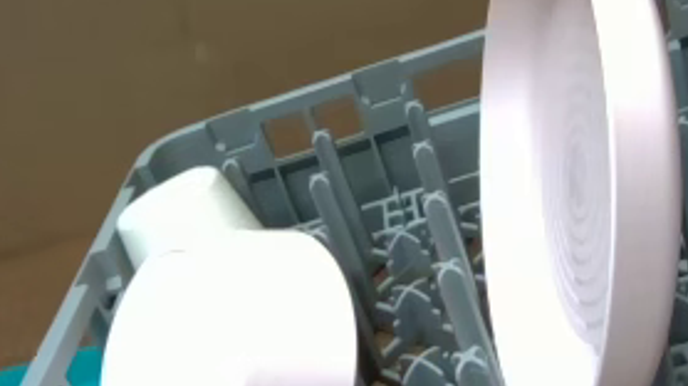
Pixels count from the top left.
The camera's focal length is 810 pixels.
Of the pair the surface at (466, 13) and the surface at (226, 194), the one farther out is the surface at (466, 13).
From the viewpoint of this photo, the surface at (664, 342) is 209mm away.
The depth of the surface at (634, 347) is 204mm.
Depth-wise, of the surface at (622, 382) and the surface at (219, 65), the nearer is the surface at (622, 382).
